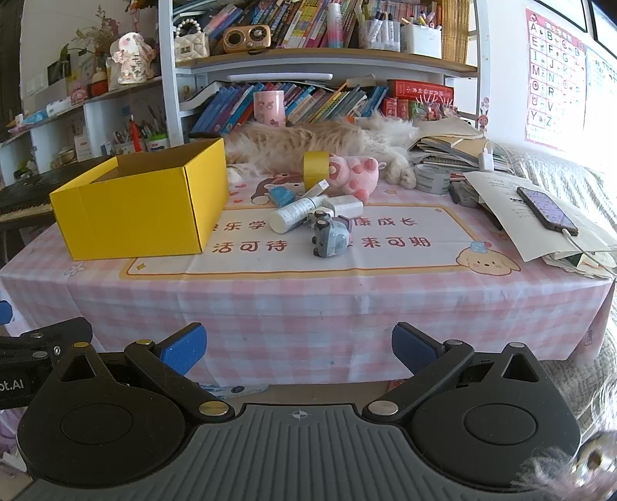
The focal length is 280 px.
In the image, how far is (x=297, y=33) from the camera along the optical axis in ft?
2.15

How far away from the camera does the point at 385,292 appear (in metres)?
0.29

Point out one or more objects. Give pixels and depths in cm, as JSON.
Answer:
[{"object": "pink plush", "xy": [357, 174], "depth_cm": 46.6}, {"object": "small white tube", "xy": [345, 204], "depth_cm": 41.6}, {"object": "yellow tape roll", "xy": [315, 168], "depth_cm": 46.2}, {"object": "yellow box", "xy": [143, 208], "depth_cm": 31.7}, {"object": "table", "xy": [293, 308], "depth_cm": 29.8}, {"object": "white bottle", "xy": [295, 214], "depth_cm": 39.3}]

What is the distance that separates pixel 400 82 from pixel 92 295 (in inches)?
36.93

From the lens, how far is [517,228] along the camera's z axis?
332 millimetres

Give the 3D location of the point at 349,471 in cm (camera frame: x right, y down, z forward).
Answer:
(0.8, 3.5, 3.7)

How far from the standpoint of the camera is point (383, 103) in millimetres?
756

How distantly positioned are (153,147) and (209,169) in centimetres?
61.7

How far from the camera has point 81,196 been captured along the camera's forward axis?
30.0cm

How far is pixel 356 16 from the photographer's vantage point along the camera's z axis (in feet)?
1.95

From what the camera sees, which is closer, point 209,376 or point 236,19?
point 209,376

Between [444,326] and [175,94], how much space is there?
854 millimetres

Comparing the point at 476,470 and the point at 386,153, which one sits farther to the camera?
the point at 386,153

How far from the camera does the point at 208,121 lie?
807 mm

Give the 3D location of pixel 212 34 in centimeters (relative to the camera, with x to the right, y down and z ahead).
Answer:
(-25.3, -66.0, 64.1)

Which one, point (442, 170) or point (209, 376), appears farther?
point (442, 170)

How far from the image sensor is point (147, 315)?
1.046 ft

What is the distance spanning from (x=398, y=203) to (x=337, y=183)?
0.12 m
